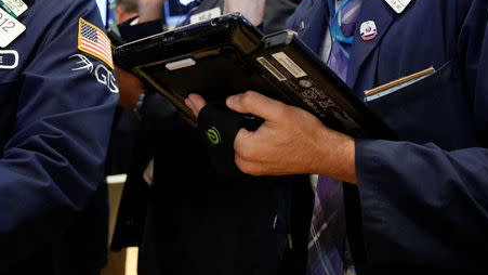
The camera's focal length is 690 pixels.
What's the end-to-end length of the black tablet at (246,69)? In inches, please.

12.7

Camera-to-black tablet at (246,69) range? In inches, please.

31.4

The patterned necktie at (329,208) is how far from the camera? In inches, please.

37.3

